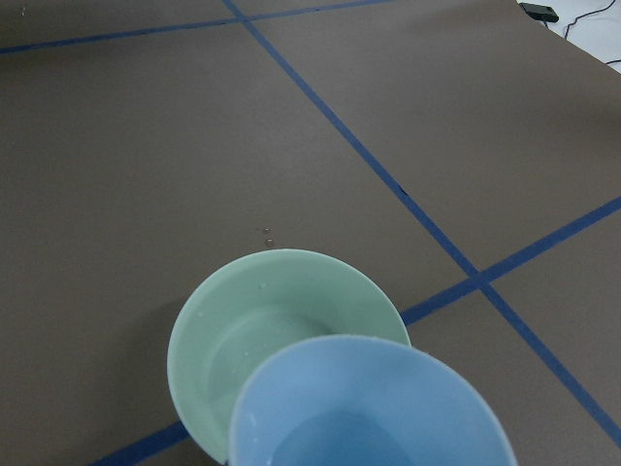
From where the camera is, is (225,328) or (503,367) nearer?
(225,328)

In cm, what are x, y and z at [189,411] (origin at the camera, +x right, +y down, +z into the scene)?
(-5.6, 8.3, 20.7)

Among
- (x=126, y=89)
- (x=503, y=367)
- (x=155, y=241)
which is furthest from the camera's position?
(x=126, y=89)

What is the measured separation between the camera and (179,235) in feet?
1.01

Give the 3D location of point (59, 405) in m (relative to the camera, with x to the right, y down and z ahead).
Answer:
(-0.129, 0.090, 0.229)

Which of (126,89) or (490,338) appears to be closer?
(490,338)

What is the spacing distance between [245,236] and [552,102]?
38.7 cm

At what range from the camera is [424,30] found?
1.831 ft

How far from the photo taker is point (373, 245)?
0.33 metres

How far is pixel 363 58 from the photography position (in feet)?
1.62

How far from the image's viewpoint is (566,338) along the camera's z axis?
299 millimetres

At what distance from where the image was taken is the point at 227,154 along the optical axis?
365 millimetres

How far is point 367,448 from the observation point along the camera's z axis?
166 millimetres

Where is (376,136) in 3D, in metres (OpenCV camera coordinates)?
(0.061, -0.087, 0.409)

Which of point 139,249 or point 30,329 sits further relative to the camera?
point 139,249

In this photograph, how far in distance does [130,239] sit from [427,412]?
22.4 cm

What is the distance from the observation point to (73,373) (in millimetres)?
241

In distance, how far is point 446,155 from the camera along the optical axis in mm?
405

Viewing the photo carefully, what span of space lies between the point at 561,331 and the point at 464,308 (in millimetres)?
67

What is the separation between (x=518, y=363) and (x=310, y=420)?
0.582 feet

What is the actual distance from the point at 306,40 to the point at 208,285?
0.36 meters

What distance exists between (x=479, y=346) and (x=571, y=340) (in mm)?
68

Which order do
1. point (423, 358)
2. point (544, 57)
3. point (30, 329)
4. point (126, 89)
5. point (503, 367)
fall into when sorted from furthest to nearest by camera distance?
1. point (544, 57)
2. point (126, 89)
3. point (503, 367)
4. point (30, 329)
5. point (423, 358)
